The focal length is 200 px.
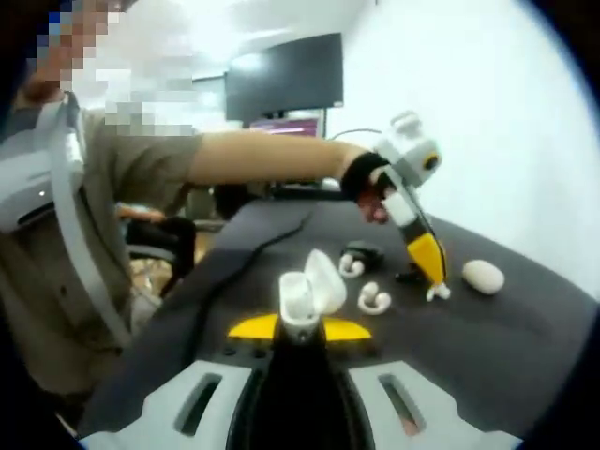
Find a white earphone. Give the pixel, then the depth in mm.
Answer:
(438, 292), 152 mm

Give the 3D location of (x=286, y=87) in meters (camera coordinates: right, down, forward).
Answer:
(-0.058, -0.589, 0.699)

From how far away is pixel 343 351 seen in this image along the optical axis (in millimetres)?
74

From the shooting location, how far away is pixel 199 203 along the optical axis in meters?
2.521

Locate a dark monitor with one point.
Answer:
(284, 77)

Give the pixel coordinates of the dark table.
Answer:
[505, 347]

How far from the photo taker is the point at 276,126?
2.739 ft

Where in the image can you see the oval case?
[484, 276]

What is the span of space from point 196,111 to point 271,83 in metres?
2.214

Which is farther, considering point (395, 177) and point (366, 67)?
point (366, 67)

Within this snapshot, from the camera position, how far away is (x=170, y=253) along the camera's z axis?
0.538 metres

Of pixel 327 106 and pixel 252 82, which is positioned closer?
pixel 327 106

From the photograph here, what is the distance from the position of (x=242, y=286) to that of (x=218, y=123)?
283.4 cm

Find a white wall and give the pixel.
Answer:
(487, 113)

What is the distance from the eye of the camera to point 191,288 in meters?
0.163

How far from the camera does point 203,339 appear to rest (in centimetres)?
10.5

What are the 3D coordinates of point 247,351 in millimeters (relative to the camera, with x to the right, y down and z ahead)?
(-23, 55, 72)

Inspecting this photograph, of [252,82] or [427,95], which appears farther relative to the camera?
[252,82]

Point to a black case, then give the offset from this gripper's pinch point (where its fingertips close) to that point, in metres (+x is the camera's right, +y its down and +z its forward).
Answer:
[365,254], offset (0.065, -0.022, 0.096)

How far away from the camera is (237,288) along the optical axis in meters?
0.172

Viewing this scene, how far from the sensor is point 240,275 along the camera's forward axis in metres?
0.196

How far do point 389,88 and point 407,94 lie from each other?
196mm

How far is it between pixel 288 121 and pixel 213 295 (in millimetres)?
843
